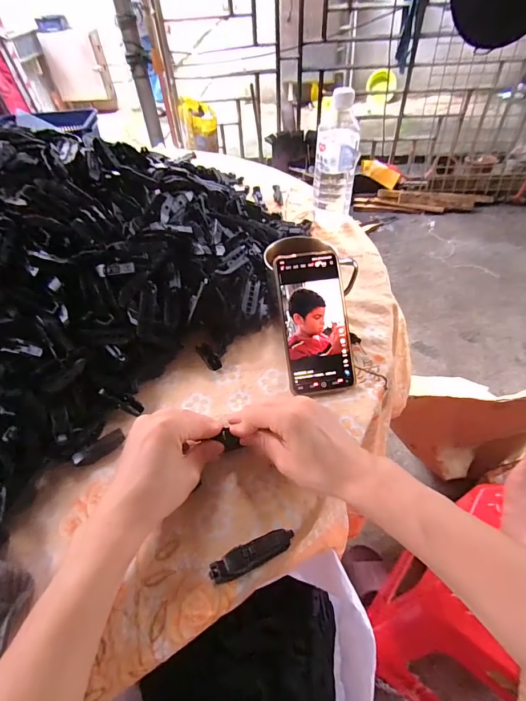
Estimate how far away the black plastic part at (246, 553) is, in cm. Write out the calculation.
Edges: (209, 577), (293, 533)
True size ~ 8.0 cm
Size in the image = sqrt((293 - 209)**2 + (577 - 533)**2) = 95 px
Focal length ~ 370 px
Depth = focal length * true size / size in the image = 370 * 8.0 / 95 = 31.2 cm
